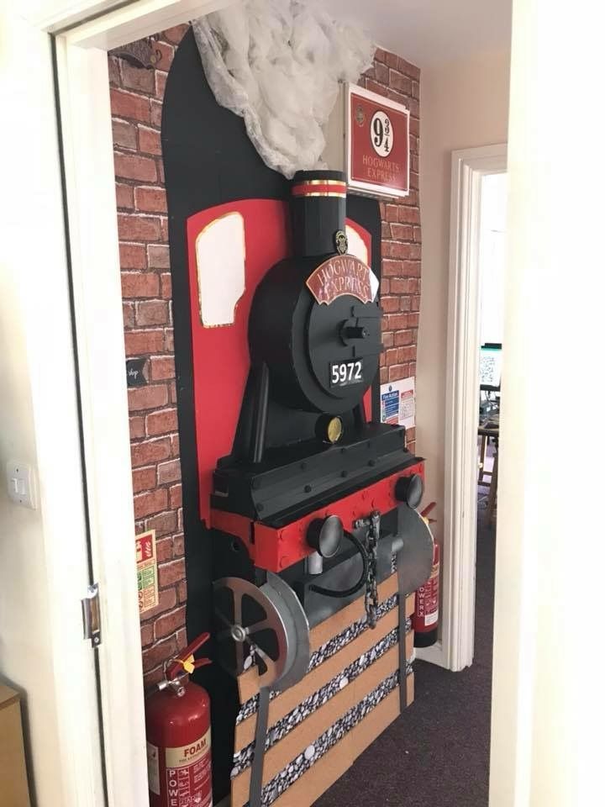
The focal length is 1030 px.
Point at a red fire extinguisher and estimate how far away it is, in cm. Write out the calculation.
Position in the image: (427, 599)
Endpoints: (423, 646), (434, 502)
Apparent span = sqrt((434 - 423)**2 + (646 - 502)**2) = 144 px
Real span ~ 53.2 cm
Depth = focal length * real span / apparent span = 1030 * 53.2 / 144 = 380.5 cm
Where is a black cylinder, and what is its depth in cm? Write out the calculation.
Position in the image: (317, 211)
Endpoints: (312, 255), (322, 171)
Apparent span = sqrt((322 - 312)**2 + (255 - 171)**2) = 85 px
Real span ~ 24.1 cm
Depth = focal length * real span / apparent span = 1030 * 24.1 / 85 = 292.0 cm
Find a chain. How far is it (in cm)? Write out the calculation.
Position in the image: (371, 564)
Endpoints: (371, 512), (372, 627)
Apparent span = sqrt((372 - 371)**2 + (627 - 512)**2) = 115 px
Real span ~ 34.6 cm
Depth = focal length * real span / apparent span = 1030 * 34.6 / 115 = 309.9 cm
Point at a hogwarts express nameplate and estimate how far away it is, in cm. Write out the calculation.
Position in the image: (343, 280)
Endpoints: (307, 281), (377, 279)
Apparent span = sqrt((377 - 307)**2 + (281 - 279)**2) = 70 px
Real span ~ 20.2 cm
Depth = focal length * real span / apparent span = 1030 * 20.2 / 70 = 297.2 cm
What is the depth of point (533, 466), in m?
1.671
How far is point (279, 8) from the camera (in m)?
2.842
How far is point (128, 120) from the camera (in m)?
2.554
